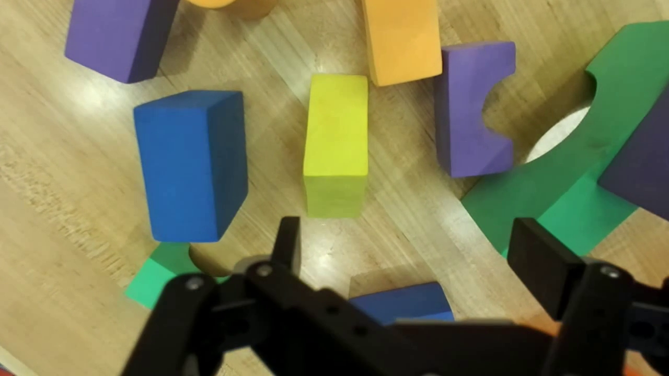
Question: Imagine looking back at the camera from the far side of the scene. Would the curved cutout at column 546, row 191 be on your right or left compared to the yellow block at column 335, row 149? Return JSON.
Answer: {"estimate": "left"}

Question: Would lifting the curved cutout straight up in the picture leave it on the left side of the image? Return JSON.
Answer: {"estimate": "no"}

Question: With scissors working down from the picture's top, which of the curved cutout or the large blue block at column 189, row 124 do they reach first? Return JSON.
Answer: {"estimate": "the large blue block"}

Question: Which of the large blue block at column 189, row 124 or the curved cutout sits with a smaller gap to the image's lower border? Return JSON.
Answer: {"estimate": "the curved cutout"}

Question: If the wrist rolled 180 degrees so the camera is upside down, would the yellow block at column 335, row 149 show up to the right or left of the large blue block at column 189, row 124? Return JSON.
Answer: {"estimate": "left"}

